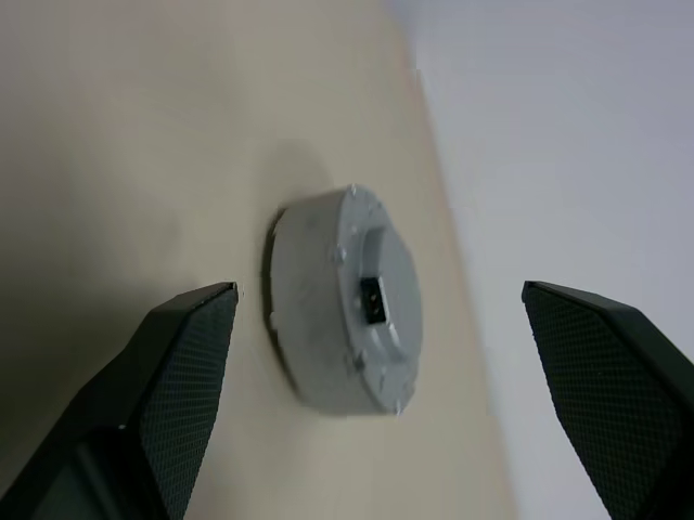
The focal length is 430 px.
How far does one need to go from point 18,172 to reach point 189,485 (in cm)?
6.9

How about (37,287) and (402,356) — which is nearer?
(37,287)

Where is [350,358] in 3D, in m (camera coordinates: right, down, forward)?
(0.002, 0.032, 0.142)

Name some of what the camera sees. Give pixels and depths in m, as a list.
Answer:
- lid (347, 314): 0.141 m

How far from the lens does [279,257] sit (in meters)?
0.159

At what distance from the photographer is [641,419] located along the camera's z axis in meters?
0.063

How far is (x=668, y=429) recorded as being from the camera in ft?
0.191

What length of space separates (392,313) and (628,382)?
0.092 metres

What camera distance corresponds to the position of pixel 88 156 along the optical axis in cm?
10.0

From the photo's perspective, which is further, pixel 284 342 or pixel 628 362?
pixel 284 342

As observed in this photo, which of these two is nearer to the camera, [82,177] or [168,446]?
[168,446]

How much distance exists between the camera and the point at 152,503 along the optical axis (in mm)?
62

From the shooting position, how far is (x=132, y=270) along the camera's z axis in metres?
0.104

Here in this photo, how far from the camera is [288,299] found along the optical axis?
6.00 inches

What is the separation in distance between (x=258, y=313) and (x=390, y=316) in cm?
4.6

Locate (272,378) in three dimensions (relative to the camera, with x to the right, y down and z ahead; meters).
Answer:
(-0.025, 0.040, 0.149)

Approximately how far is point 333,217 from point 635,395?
0.354 feet

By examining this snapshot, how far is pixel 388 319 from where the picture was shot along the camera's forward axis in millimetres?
150
